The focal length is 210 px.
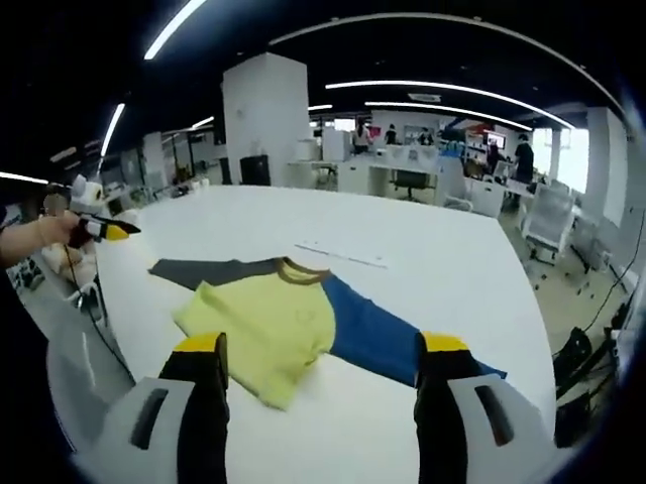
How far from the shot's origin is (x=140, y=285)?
0.47 meters

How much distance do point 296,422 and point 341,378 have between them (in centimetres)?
9.9

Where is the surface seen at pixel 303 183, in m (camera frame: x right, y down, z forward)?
(-0.276, -0.974, 3.452)

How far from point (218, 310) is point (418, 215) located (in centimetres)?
80.9

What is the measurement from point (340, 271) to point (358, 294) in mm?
96

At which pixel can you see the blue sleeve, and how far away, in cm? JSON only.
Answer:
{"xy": [379, 338], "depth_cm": 33.2}

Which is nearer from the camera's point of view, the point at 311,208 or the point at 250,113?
the point at 311,208

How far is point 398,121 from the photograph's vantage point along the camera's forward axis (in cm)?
547.6

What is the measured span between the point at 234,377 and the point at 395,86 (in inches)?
249.18

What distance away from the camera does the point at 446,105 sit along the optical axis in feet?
14.48

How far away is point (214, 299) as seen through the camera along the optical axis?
1.367ft

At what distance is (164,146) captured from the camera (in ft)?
13.60

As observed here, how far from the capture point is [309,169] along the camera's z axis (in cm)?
344.1

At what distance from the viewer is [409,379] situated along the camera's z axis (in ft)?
0.83

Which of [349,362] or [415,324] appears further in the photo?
[415,324]

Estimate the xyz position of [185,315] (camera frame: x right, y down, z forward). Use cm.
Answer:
(-29.3, 16.0, 37.8)

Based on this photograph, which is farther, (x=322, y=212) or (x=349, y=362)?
(x=322, y=212)

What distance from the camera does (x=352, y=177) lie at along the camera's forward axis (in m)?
2.40
